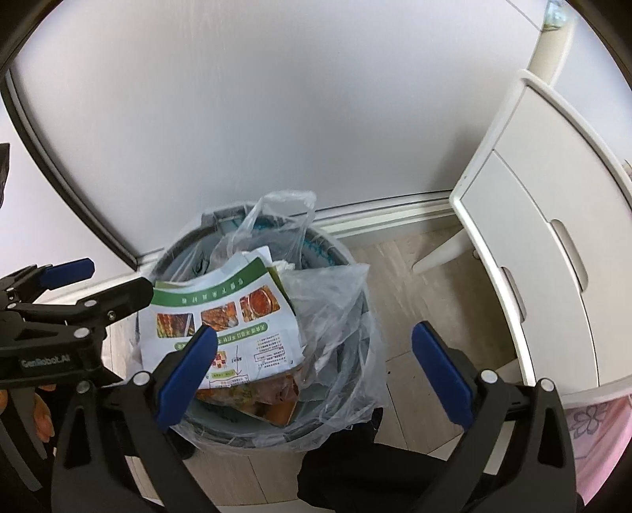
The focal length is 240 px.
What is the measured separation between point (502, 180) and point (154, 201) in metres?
0.56

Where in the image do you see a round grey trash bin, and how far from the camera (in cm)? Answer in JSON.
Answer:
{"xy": [336, 253], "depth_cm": 24.7}

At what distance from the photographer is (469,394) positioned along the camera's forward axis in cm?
5.9

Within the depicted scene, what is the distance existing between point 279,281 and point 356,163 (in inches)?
13.09

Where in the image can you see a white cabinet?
(545,276)

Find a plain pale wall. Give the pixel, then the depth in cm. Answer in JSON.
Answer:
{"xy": [277, 99], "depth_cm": 27.4}

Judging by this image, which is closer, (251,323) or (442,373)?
(442,373)

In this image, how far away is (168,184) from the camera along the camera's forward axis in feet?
1.12

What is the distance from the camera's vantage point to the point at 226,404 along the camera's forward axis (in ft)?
0.64

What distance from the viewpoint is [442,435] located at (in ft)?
1.32

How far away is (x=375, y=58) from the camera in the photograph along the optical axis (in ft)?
0.78

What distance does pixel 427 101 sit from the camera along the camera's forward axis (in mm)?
318

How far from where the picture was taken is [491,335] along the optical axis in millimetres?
517

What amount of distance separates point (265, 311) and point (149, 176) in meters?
0.31

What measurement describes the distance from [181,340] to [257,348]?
0.07m

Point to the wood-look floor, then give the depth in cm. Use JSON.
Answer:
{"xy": [407, 284], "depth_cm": 57.7}

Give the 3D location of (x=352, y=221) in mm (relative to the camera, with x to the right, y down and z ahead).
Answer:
(93, -94, 552)

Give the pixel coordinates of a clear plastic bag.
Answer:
(336,308)

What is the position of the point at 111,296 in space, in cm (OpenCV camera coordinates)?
(-10.6, 1.8, 9.4)

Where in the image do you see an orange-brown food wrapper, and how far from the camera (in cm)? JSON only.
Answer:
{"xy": [265, 399], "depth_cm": 20.7}

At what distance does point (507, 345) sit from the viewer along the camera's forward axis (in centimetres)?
50.0

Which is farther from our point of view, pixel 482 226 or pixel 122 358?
pixel 122 358

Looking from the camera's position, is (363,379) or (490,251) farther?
(490,251)
